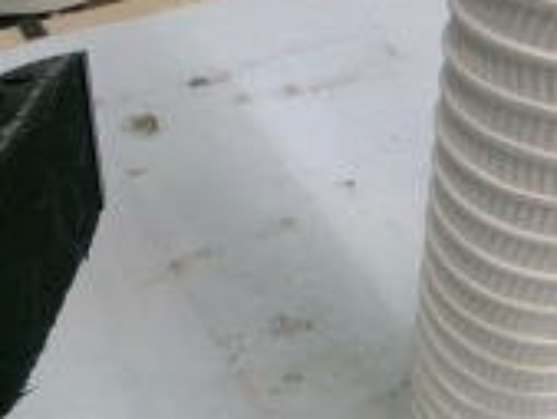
Input: how far away is the spot at pixel (107,87) from the spot at pixel (542,21)
A: 222 millimetres
B: 1602 millimetres
C: 429 millimetres
D: 829 millimetres
Output: C: 429 millimetres
Input: Pick the farther one: the spot at pixel (107,87) or the spot at pixel (538,390).
A: the spot at pixel (538,390)
B: the spot at pixel (107,87)
Output: B: the spot at pixel (107,87)
Input: Measure the straight-line distance from the spot at pixel (347,397) to the spot at pixel (331,34).
A: 526 millimetres
B: 361 millimetres
Output: B: 361 millimetres
